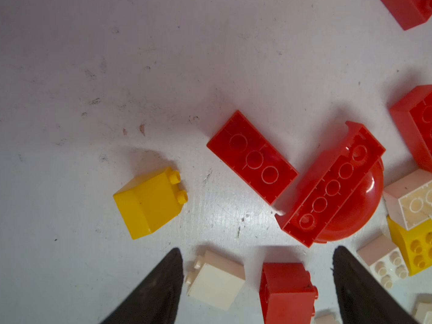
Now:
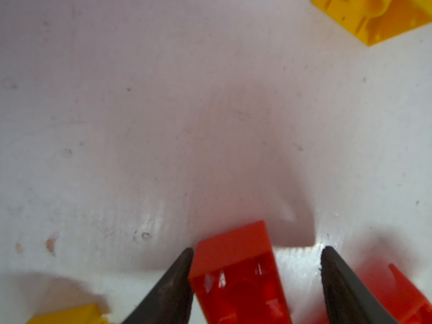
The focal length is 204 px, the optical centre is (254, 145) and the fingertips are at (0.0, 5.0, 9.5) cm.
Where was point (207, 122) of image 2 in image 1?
[224, 42]
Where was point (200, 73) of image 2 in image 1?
[217, 13]
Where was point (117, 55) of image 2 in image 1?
[171, 7]
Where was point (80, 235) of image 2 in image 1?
[158, 121]
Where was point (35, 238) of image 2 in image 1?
[133, 125]
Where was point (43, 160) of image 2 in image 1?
[135, 75]
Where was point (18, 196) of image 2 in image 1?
[123, 98]
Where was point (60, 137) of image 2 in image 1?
[144, 59]
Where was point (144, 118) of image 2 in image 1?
[188, 43]
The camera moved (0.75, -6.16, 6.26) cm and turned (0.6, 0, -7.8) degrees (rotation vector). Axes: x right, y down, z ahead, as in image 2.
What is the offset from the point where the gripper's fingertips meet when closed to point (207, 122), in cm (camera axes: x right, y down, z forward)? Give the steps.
In image 1: (224, 42)
Lens distortion: small, but non-square pixels can throw off triangulation
Estimated depth: about 8.6 cm
Right of the camera = (x - centre x) * depth / focal length = (207 - 254) * 8.6 / 204 = -2.0 cm
Down from the camera = (y - centre y) * depth / focal length = (122 - 145) * 8.6 / 204 = -1.0 cm
Offset = (right, down, depth) - fingertips = (-2.0, -1.0, 8.6) - (0.0, 5.0, 9.5) = (-2.0, -6.0, -0.9) cm
Between the fingers? no
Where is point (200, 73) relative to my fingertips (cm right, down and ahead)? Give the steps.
In image 1: (217, 13)
Lens distortion: small, but non-square pixels can throw off triangulation
Estimated depth: about 8.1 cm
Right of the camera: about -2.2 cm
Down from the camera: about -2.7 cm
Offset = (right, down, depth) - fingertips = (-2.2, -2.7, 8.1) - (0.0, 5.0, 9.5) = (-2.2, -7.7, -1.4) cm
Between the fingers? no
